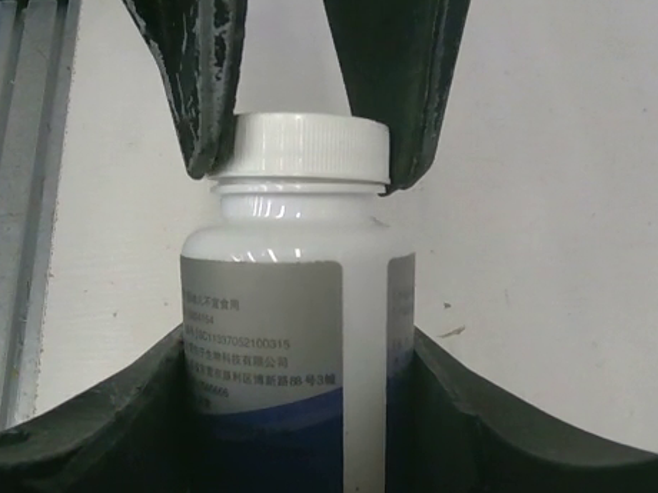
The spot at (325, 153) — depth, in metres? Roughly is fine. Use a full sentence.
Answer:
In this image, the depth of the spot at (325, 153) is roughly 0.10 m.
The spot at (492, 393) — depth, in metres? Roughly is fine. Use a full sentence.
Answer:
In this image, the depth of the spot at (492, 393) is roughly 0.10 m.
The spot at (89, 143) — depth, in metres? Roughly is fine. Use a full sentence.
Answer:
In this image, the depth of the spot at (89, 143) is roughly 0.36 m.
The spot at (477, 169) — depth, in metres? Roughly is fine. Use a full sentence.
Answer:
In this image, the depth of the spot at (477, 169) is roughly 0.37 m.
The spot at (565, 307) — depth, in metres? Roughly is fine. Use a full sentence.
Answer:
In this image, the depth of the spot at (565, 307) is roughly 0.33 m.
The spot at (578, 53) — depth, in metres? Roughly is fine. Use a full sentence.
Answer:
In this image, the depth of the spot at (578, 53) is roughly 0.42 m.
